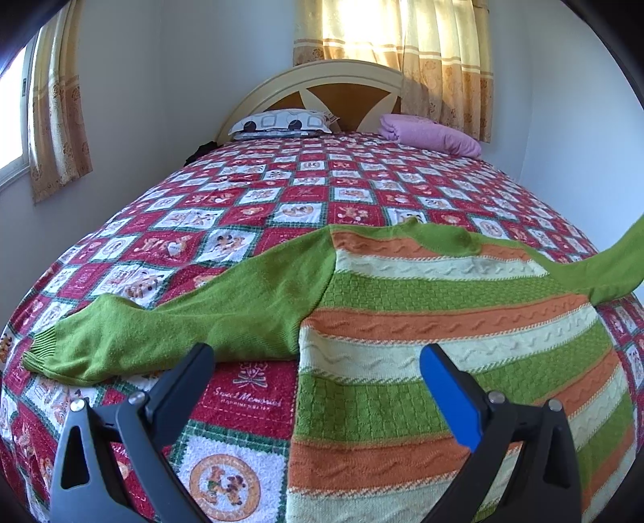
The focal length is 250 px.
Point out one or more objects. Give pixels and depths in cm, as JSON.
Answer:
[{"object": "patterned pillow", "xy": [282, 123], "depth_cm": 121.5}, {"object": "pink folded blanket", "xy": [431, 135], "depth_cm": 104.3}, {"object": "small knit sweater", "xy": [382, 349], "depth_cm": 19.7}, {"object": "headboard", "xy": [322, 81], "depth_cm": 129.2}]

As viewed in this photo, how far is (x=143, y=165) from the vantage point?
1286 mm

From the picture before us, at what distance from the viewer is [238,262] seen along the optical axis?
311mm

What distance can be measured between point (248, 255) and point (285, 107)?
1.586 metres

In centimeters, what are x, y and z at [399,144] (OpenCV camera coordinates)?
(44.2, -67.5, 110.1)

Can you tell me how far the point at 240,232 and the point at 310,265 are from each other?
0.149m

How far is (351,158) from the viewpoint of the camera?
0.787 meters

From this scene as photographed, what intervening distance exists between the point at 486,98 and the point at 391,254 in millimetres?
1928

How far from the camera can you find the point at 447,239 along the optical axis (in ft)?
1.015

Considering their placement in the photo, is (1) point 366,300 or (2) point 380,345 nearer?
(2) point 380,345

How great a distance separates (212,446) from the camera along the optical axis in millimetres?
133

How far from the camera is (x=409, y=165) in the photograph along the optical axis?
2.431 feet

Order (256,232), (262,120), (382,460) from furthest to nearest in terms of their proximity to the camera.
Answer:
(262,120)
(256,232)
(382,460)

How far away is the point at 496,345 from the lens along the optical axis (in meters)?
0.183

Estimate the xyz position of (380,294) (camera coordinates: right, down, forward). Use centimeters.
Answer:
(6.8, 2.1, 24.8)

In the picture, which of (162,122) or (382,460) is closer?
(382,460)

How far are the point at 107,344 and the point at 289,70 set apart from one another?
1823mm

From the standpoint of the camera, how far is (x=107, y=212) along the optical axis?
1.039 m
